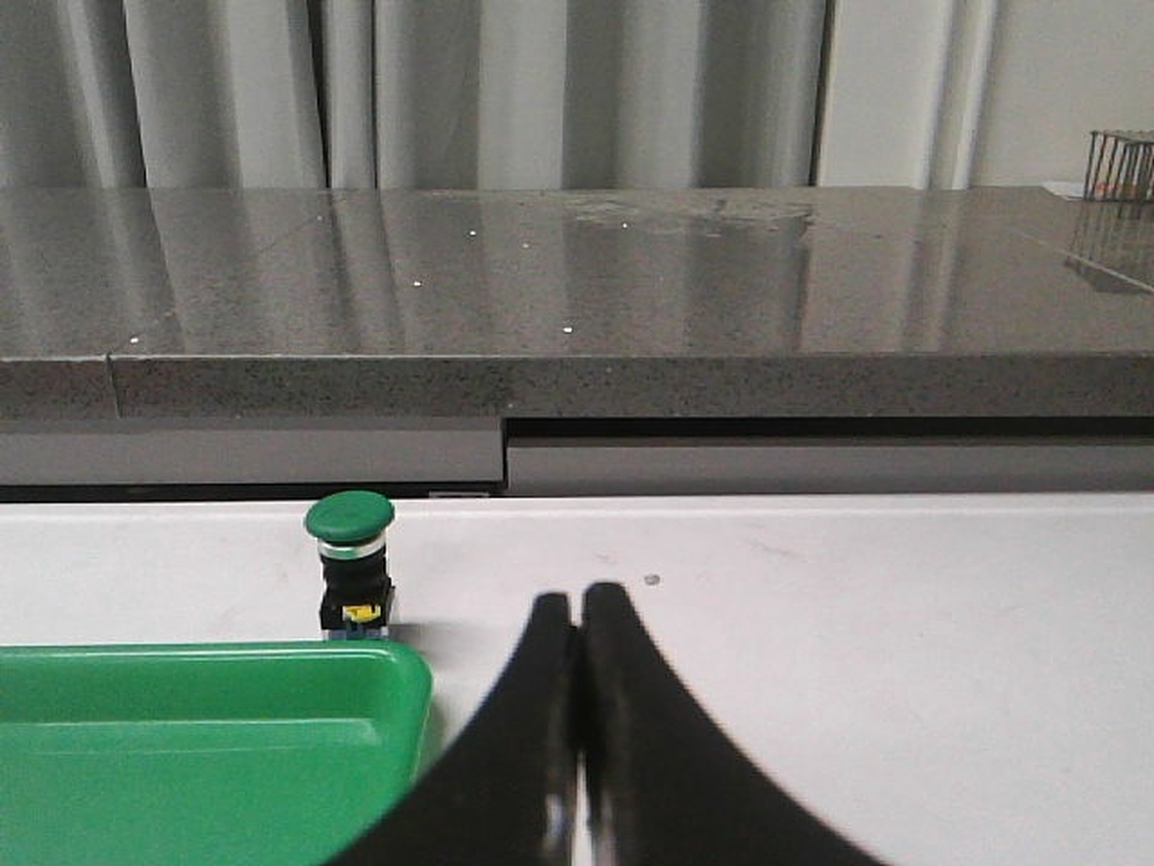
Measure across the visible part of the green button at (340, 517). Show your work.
True size ≈ 3.8 cm
Edges: (305, 517), (393, 517)
Size in pixels = 393 − 305 = 88 px
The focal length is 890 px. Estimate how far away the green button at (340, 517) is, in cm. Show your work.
Depth = focal length × true size ÷ size in pixels = 890 × 3.8 ÷ 88 = 38.4 cm
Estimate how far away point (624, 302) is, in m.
0.631
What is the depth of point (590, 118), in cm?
106.8
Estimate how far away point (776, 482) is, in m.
0.576
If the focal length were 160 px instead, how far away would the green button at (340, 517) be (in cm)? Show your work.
Depth = focal length × true size ÷ size in pixels = 160 × 3.8 ÷ 88 = 6.9 cm
